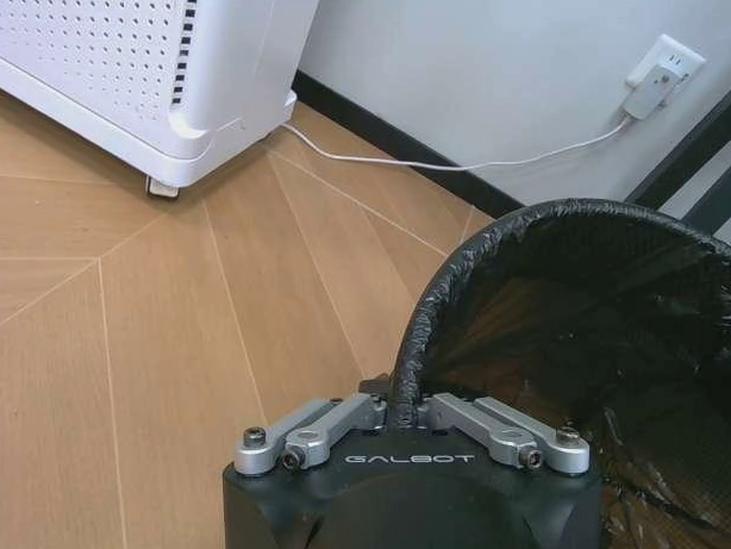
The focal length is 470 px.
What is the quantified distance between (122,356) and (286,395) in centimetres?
17.7

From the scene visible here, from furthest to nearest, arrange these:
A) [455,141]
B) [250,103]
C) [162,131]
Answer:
[455,141] > [250,103] > [162,131]

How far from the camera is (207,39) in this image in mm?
495

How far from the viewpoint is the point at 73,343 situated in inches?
18.59

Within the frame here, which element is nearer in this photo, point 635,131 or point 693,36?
point 693,36

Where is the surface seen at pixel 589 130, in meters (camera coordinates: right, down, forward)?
(0.424, -0.272, 0.879)

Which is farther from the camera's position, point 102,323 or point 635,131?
point 635,131

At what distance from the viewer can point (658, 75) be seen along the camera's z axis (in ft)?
2.53

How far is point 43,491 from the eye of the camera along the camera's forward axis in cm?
37.8

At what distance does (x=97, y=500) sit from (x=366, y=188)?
66.7 centimetres

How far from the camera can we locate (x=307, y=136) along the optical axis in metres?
0.95

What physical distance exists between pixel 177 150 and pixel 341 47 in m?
0.53

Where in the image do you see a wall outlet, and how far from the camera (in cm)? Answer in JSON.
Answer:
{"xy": [660, 73], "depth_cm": 77.0}

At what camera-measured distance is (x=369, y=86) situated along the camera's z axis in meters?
0.98

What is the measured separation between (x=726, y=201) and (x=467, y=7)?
0.54 meters

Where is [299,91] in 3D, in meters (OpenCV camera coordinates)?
(-0.145, -0.401, 1.032)

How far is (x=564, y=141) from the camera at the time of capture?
904 millimetres

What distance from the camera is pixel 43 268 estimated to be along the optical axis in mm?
516
